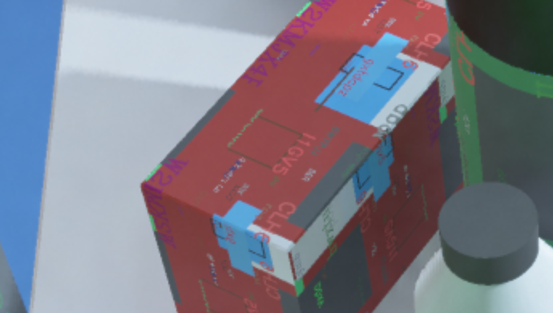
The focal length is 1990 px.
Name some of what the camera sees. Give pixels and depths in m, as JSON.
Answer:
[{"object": "box", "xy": [313, 177], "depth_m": 0.676}]

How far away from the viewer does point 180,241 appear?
27.43 inches

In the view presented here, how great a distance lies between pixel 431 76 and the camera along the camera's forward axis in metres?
0.70

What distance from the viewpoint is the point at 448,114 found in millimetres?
720

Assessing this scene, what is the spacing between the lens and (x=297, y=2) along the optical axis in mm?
846

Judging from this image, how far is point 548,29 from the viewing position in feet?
1.86

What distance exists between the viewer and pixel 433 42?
71.2 centimetres

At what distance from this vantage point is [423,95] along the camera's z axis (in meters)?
0.70

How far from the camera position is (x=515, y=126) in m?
0.60
